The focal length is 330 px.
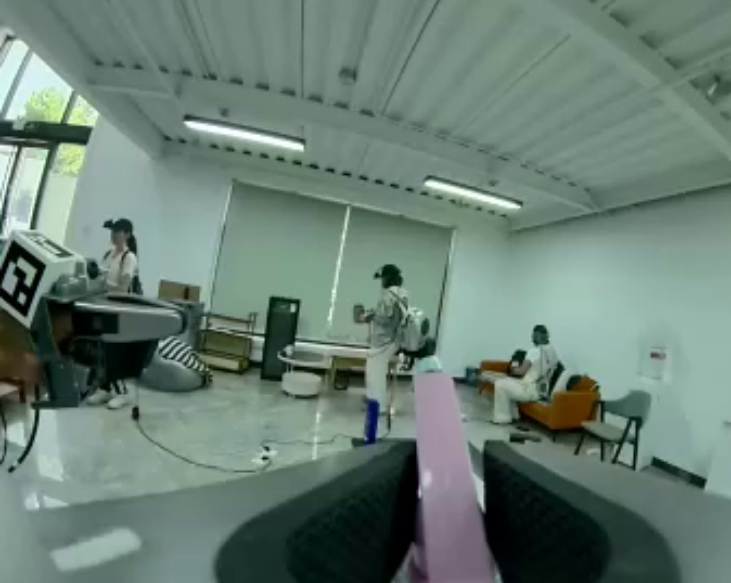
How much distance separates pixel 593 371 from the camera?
3.345 meters

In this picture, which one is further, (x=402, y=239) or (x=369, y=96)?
(x=402, y=239)

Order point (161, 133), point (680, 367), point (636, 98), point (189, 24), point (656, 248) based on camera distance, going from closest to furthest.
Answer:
1. point (636, 98)
2. point (189, 24)
3. point (680, 367)
4. point (656, 248)
5. point (161, 133)

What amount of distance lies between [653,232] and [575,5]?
9.230 feet

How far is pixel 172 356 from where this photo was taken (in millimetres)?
3417

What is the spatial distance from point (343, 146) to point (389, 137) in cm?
108.5

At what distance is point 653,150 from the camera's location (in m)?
2.087

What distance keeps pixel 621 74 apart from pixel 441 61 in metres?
1.244

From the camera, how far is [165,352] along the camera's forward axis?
3.374 m

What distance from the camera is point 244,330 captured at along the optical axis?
15.737 feet

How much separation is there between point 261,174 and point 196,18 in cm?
306.4

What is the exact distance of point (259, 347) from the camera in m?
4.910

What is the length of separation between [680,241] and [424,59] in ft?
9.962

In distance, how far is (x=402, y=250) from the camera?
5399 mm

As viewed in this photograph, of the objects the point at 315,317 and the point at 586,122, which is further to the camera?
the point at 315,317

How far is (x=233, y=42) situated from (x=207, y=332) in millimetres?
3689

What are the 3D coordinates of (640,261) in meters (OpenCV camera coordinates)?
(3.029, -0.332, 2.829)

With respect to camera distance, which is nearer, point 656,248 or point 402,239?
point 656,248

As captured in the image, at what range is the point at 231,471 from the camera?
2.183 metres

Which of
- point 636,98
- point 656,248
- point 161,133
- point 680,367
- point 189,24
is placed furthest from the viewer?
point 161,133

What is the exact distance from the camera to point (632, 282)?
9.596 ft

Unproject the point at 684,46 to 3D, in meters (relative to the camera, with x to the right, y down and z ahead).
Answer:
(1.712, -1.431, 1.022)

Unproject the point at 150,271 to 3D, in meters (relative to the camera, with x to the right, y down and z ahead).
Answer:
(-3.236, -0.269, 4.748)
